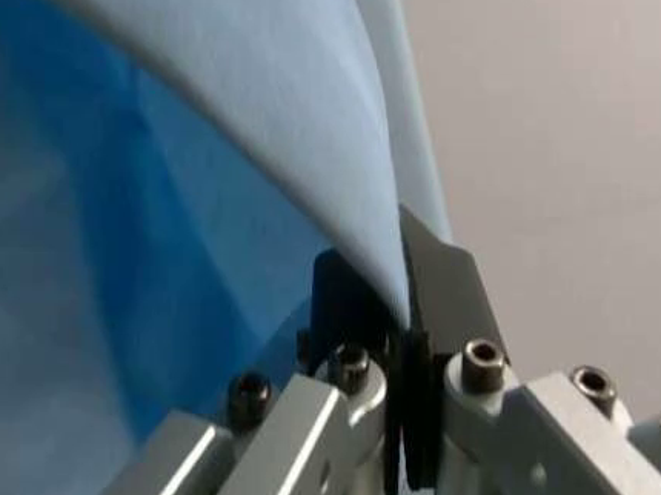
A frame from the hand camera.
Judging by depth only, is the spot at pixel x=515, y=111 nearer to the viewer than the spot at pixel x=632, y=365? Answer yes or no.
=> no
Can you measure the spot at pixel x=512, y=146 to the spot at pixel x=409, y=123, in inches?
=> 9.9
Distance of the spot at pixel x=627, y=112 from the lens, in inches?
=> 36.5
